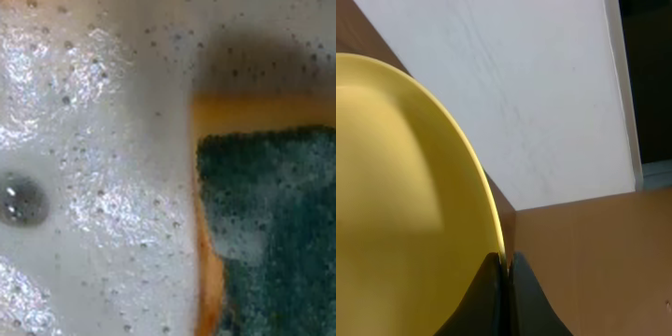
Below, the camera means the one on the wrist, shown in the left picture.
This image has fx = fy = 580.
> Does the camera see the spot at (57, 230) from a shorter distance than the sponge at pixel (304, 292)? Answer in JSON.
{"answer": false}
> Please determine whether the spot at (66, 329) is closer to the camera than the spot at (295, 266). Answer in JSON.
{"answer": false}
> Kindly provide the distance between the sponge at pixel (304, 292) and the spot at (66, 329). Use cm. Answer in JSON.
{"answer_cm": 7.3}
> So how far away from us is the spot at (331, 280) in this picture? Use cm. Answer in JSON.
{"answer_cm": 12.6}
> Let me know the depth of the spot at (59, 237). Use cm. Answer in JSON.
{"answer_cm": 16.1}
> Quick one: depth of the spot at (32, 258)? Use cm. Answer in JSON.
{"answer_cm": 16.5}
